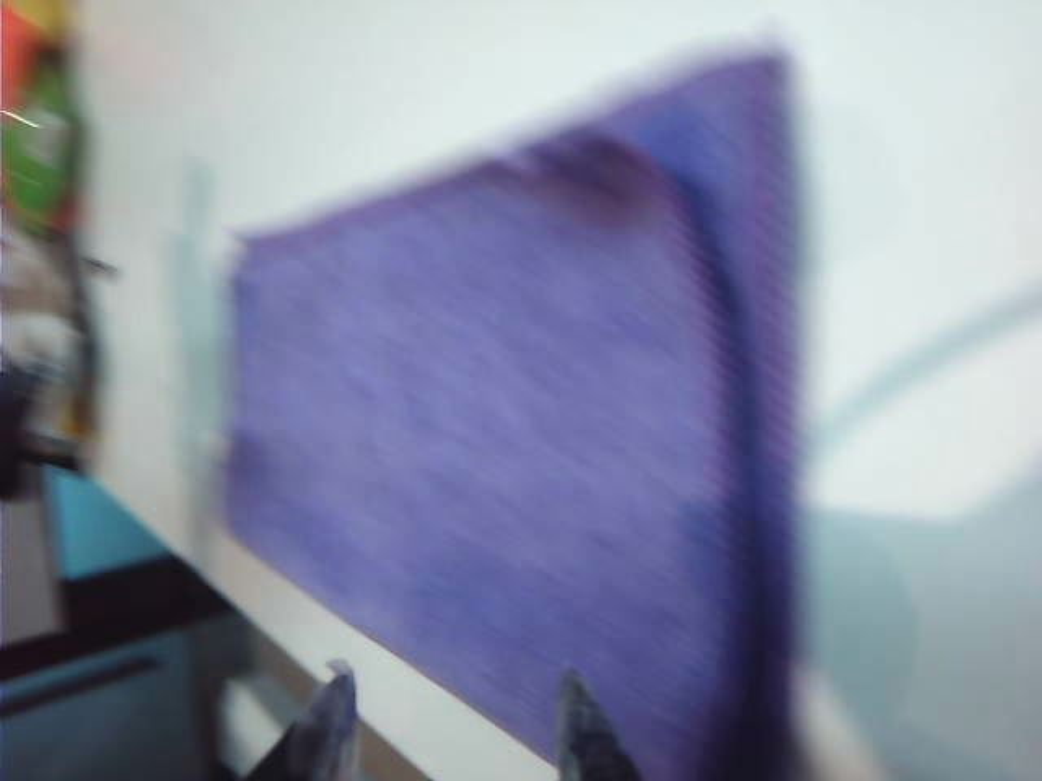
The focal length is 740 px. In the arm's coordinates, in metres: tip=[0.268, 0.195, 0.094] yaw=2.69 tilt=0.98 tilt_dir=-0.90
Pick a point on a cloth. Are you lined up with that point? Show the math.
Cloth: at (521, 409)
Going straight down, the gripper lands at: (761, 567)
Error right in the picture ≈ -0.071 m
Error up in the picture ≈ 0.016 m
Picture right, in the arm's axes = (cos(yaw), sin(yaw)) = (cos(2.69), sin(2.69)) = (-0.900, 0.436)
Picture up, in the arm's axes = (-sin(yaw), cos(yaw)) = (-0.436, -0.900)
Move = error right × picture right + error up × picture up = -0.071 × (-0.900, 0.436) + 0.016 × (-0.436, -0.900) = (0.057, -0.045) m
Target = tip + move = (0.268, 0.195) + (0.057, -0.045) = (0.325, 0.150) m
Length of the move = √(0.057² + (-0.045)²) = 0.073 m
Lined up (within 0.02 m)? 0.073 ≥ 0.02, so no
